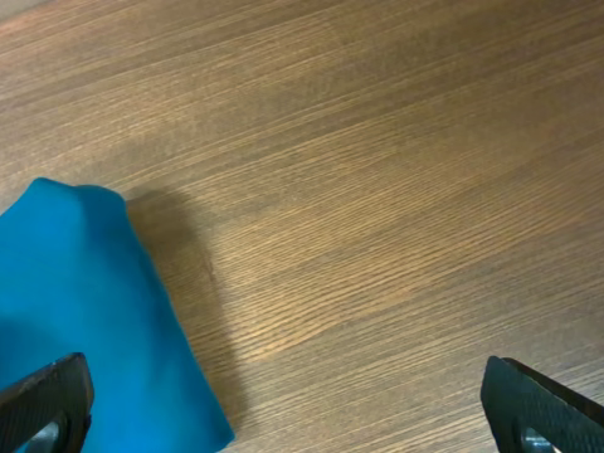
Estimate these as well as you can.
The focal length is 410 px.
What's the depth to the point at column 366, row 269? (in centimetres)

29.2 cm

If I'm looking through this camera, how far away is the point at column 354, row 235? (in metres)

0.300 m

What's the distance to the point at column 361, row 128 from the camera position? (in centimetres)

32.4 cm

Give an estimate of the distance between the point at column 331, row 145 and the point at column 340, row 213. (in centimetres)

5.7 cm

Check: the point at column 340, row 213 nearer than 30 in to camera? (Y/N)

Y

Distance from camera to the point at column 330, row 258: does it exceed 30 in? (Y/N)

N

